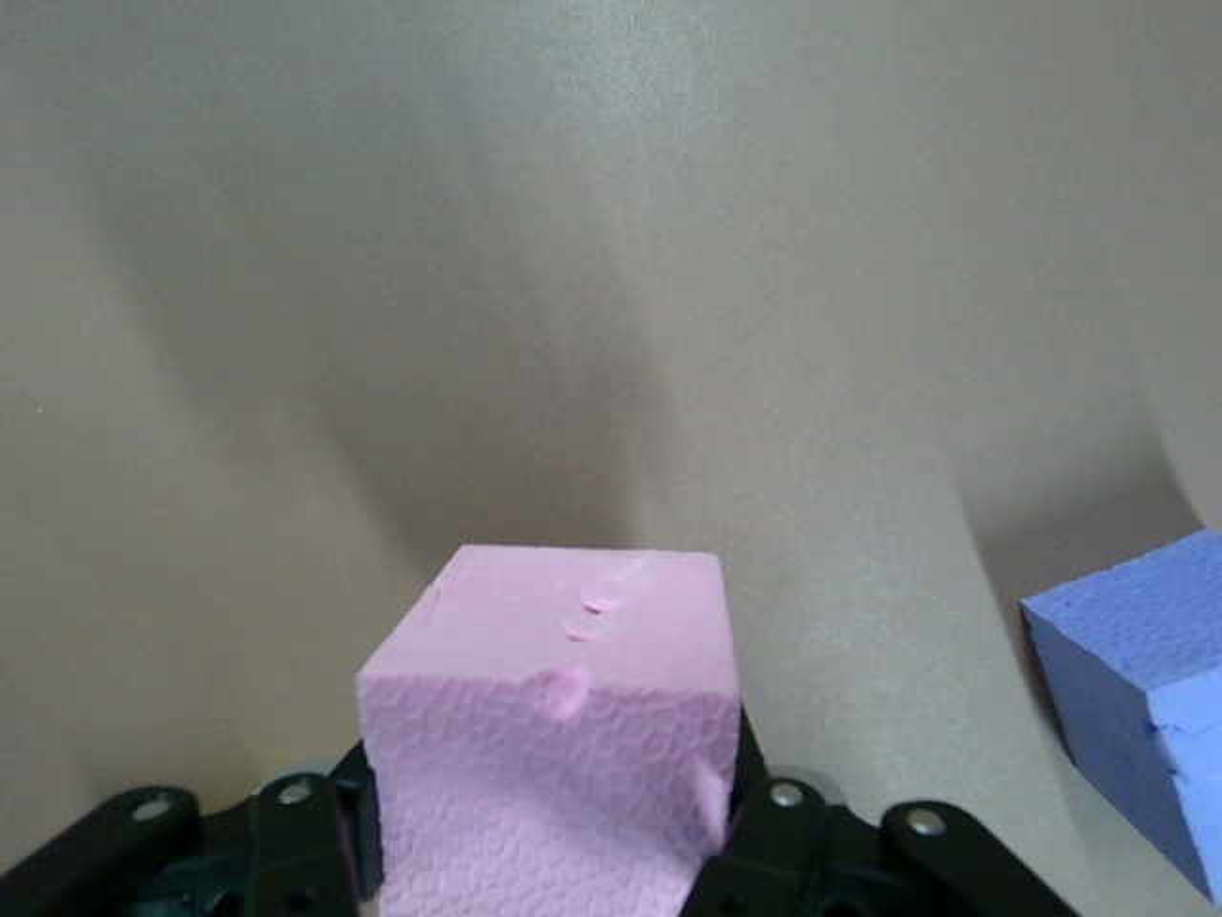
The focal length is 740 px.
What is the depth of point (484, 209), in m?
0.22
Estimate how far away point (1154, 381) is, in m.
0.22
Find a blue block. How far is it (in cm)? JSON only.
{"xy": [1127, 635], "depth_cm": 19.3}
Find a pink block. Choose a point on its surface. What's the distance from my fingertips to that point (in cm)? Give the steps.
Where the fingertips would meet: at (570, 746), depth ≈ 16.4 cm
Pink block: at (548, 702), depth ≈ 11.4 cm
Ahead = object depth − fingertip depth = 11.4 − 16.4 = -5.0 cm
Right of the fingertips ≈ 0.0 cm
Down from the fingertips ≈ -2.6 cm
Distance = √(ahead² + right² + down²) = √((-5.0)² + 0.0² + (-2.6)²) = 5.6 cm
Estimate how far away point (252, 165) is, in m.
0.22
